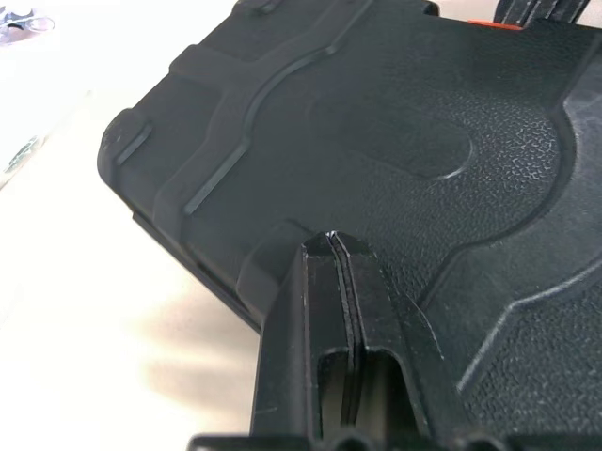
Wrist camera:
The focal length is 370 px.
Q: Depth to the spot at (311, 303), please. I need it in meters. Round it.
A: 0.06 m
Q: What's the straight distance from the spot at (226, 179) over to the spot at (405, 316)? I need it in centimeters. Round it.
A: 11 cm
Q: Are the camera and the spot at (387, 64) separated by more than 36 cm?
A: no
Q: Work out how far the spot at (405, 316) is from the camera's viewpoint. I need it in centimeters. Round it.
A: 7 cm
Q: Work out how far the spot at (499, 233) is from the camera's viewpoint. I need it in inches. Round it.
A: 4 in
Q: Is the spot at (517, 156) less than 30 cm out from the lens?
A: yes
